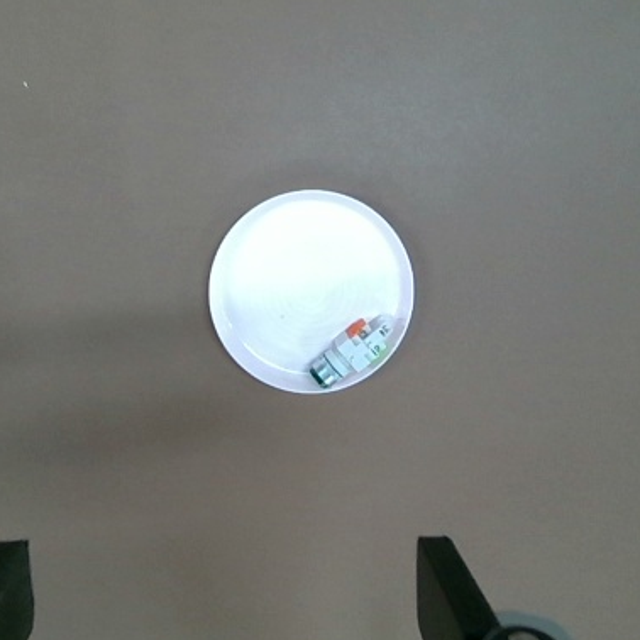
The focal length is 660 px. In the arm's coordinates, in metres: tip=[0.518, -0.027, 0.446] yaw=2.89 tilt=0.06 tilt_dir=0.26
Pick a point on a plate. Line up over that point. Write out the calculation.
Plate: at (310, 263)
Going straight down, the gripper lands at: (275, 307)
Gap right in the image ≈ 0.032 m
Gap up in the image ≈ 0.041 m
Image right, in the arm's axes = (cos(yaw), sin(yaw)) = (cos(2.89), sin(2.89)) = (-0.969, 0.249)
Image up, in the arm's axes = (-sin(yaw), cos(yaw)) = (-0.249, -0.969)
Move = gap right × image right + gap up × image up = 0.032 × (-0.969, 0.249) + 0.041 × (-0.249, -0.969) = (-0.041, -0.032) m
New position = tip + move = (0.518, -0.027) + (-0.041, -0.032) = (0.477, -0.059) m
Distance to move = √((-0.041)² + (-0.032)²) = 0.052 m
Lined up already (within 0.02 m)? 0.052 ≥ 0.02, so no
